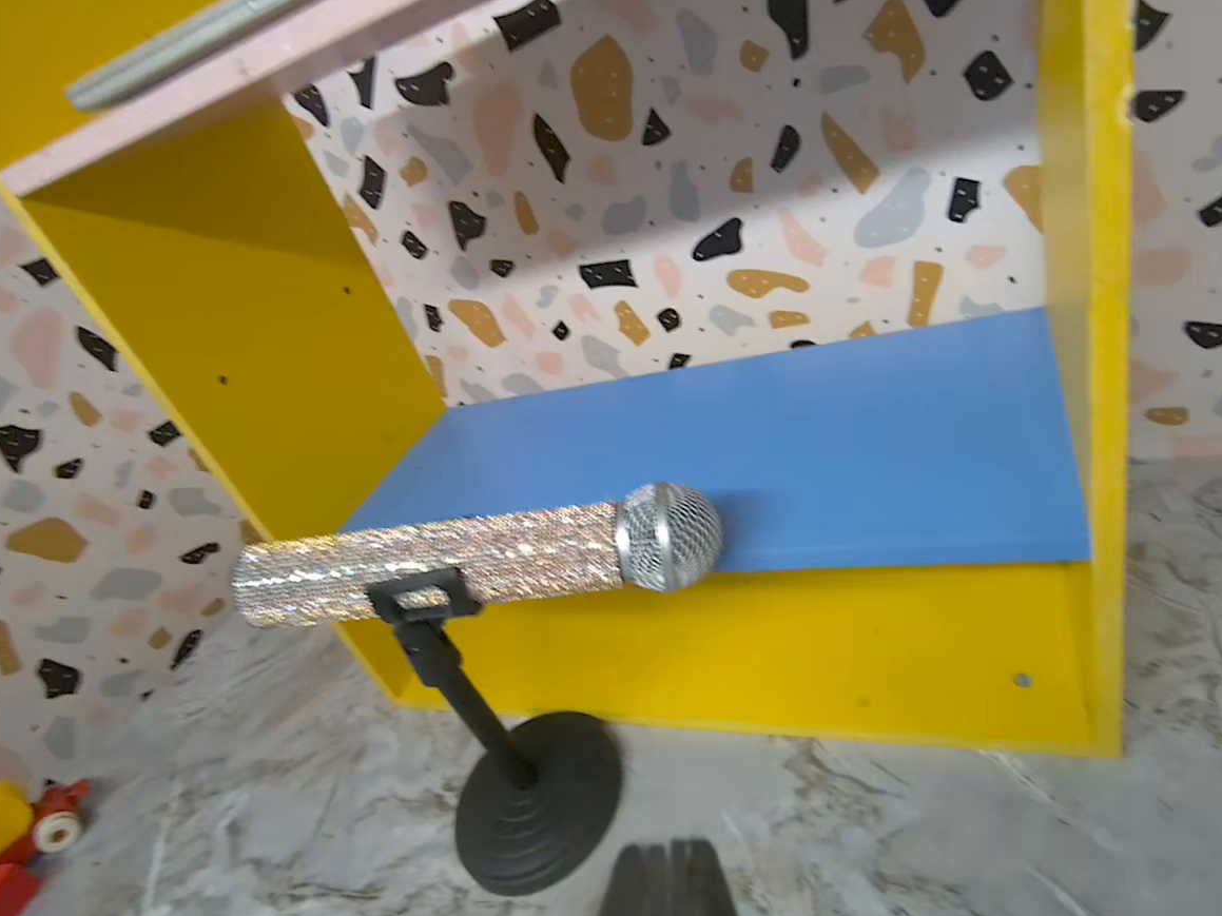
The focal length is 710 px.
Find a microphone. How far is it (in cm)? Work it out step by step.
Pixel: (645, 543)
Endpoints: (236, 602), (721, 528)
Size in the image = sqrt((721 - 236)^2 + (602 - 528)^2) = 491 px
Real size ≈ 23.4 cm
Distance = focal length * real size / size in the image = 710 * 23.4 / 491 = 33.8 cm
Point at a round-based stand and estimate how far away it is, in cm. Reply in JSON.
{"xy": [526, 833], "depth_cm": 42.7}
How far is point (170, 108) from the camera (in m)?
0.31
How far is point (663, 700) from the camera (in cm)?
48.4
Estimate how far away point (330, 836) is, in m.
0.50
